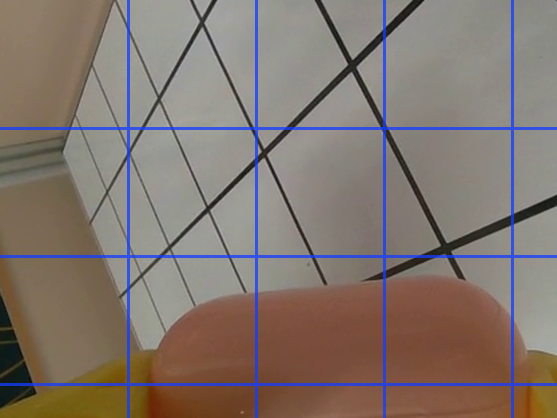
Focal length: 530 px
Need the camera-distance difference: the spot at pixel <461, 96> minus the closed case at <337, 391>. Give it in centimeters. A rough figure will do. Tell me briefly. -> Looks like 14 centimeters.
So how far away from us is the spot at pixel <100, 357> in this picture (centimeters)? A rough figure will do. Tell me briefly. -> Estimated at 70 centimeters.
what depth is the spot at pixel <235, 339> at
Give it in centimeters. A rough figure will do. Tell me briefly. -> Maybe 8 centimeters.
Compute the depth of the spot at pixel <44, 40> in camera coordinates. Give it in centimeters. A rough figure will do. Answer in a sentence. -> It's about 53 centimeters away.
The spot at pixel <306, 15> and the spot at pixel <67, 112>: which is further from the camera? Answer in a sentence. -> The spot at pixel <67, 112> is more distant.
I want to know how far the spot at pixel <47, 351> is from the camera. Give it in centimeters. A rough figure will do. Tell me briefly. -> Close to 67 centimeters.
